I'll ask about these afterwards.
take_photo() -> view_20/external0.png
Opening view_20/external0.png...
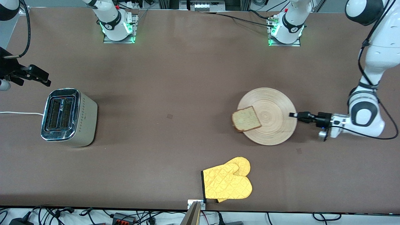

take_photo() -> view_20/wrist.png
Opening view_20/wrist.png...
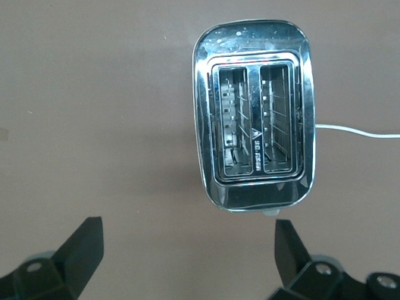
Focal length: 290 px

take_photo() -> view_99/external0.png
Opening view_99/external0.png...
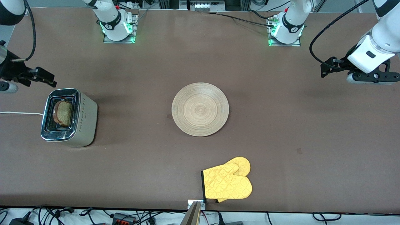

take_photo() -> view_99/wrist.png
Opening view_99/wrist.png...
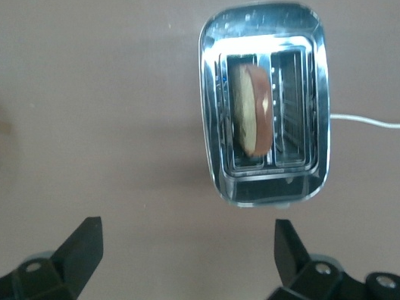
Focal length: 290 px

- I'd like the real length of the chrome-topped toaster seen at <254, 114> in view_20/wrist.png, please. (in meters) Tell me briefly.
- It's 0.249m long.
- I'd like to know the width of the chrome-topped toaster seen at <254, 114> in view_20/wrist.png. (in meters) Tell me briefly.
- Close to 0.155m.
